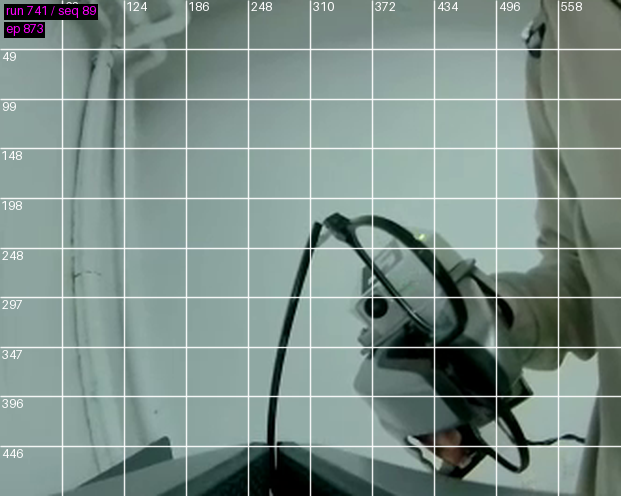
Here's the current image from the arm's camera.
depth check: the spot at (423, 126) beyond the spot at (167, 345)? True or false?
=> true
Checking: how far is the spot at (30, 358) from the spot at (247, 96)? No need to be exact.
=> 133 centimetres
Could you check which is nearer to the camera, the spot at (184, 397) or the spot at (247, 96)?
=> the spot at (184, 397)
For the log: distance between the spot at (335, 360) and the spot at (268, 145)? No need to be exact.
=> 90 centimetres
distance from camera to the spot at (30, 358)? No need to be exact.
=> 45 centimetres
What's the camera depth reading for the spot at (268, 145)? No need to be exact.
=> 118 centimetres
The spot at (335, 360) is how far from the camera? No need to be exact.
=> 91 centimetres
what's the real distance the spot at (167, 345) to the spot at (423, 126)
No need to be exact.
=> 139 centimetres
